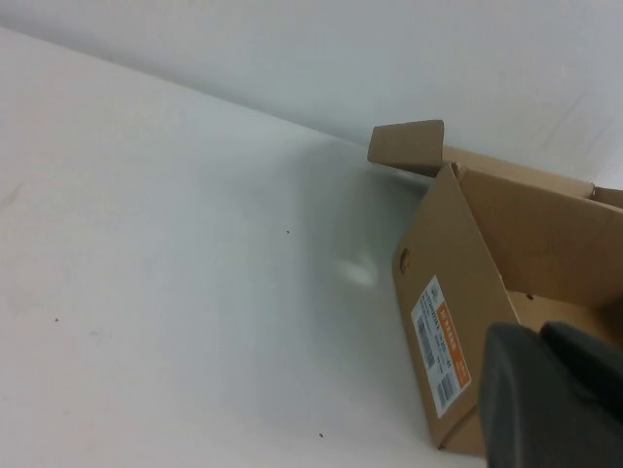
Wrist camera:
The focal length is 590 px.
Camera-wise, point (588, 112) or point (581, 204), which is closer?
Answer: Point (581, 204).
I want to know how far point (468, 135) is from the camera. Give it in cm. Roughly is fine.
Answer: Approximately 74 centimeters.
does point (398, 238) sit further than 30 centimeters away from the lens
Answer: Yes.
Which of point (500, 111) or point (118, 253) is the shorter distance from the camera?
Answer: Point (118, 253).
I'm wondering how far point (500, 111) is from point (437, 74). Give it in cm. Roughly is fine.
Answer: Approximately 10 centimeters.
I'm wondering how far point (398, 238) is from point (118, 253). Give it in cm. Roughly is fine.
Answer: Approximately 30 centimeters.
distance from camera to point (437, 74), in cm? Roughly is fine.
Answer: Approximately 68 centimeters.
